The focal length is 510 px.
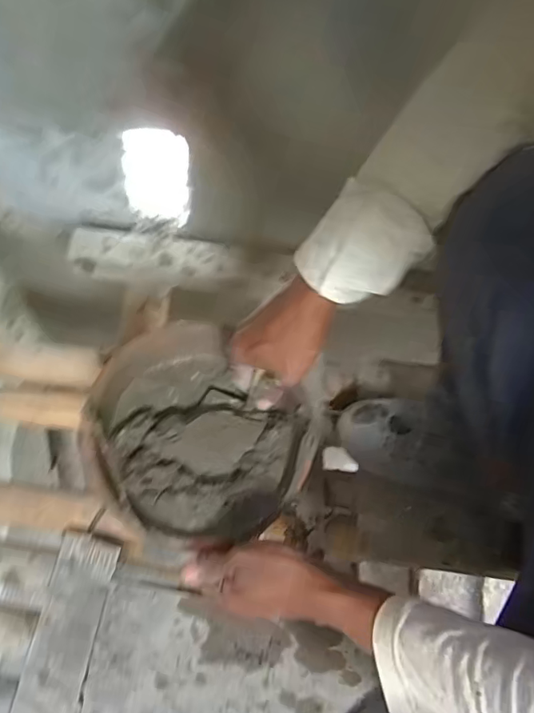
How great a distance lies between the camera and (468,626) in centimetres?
34.8

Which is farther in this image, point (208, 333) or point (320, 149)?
point (320, 149)

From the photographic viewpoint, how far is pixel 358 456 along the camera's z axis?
675 millimetres

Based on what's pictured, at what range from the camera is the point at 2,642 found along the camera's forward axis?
0.534 metres

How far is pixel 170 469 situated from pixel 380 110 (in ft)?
1.762

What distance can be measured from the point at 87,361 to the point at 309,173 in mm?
428

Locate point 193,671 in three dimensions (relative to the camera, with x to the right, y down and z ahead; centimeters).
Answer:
(-8.6, 37.2, 54.4)

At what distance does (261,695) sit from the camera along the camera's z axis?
54.6cm

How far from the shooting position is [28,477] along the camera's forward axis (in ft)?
4.362

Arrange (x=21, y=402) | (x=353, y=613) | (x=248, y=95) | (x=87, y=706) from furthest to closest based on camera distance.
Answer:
1. (x=248, y=95)
2. (x=21, y=402)
3. (x=87, y=706)
4. (x=353, y=613)

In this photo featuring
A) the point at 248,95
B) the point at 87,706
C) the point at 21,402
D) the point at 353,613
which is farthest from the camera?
the point at 248,95

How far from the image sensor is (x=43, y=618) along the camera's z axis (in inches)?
21.33

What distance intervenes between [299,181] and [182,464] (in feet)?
1.630

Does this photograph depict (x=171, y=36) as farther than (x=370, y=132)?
No

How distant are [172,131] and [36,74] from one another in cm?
19.1

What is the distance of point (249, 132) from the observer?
77.0 cm

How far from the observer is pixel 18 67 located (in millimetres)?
692

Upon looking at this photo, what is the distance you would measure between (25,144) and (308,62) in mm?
423

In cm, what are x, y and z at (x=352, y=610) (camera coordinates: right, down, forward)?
(6.4, 19.1, 36.8)

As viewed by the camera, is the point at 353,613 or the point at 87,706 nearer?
the point at 353,613

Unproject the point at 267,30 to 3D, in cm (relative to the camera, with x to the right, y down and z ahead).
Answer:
(-0.7, -36.8, 65.8)

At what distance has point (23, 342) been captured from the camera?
3.539 feet

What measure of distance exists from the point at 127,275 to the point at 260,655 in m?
0.582
